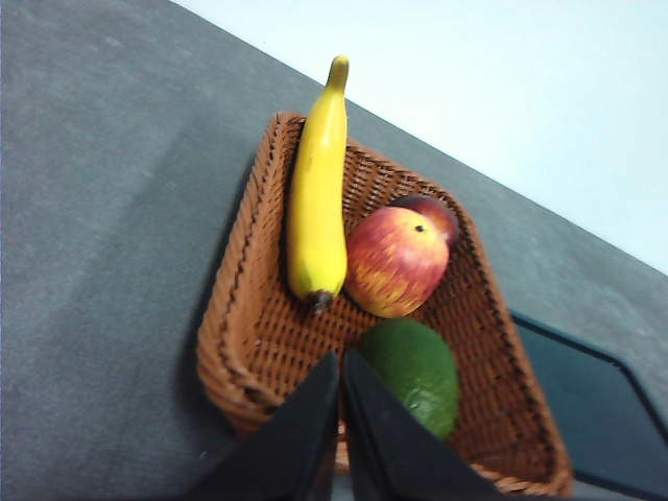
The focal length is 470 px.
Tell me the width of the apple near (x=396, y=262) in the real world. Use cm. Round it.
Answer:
8 centimeters
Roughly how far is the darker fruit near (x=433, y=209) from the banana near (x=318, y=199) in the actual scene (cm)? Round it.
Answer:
10 centimeters
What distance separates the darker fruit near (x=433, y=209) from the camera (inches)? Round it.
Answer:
14 inches
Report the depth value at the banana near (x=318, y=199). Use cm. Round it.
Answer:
32 centimeters
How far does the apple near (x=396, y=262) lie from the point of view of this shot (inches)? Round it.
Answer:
12 inches
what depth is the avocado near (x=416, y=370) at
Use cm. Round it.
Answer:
23 centimeters
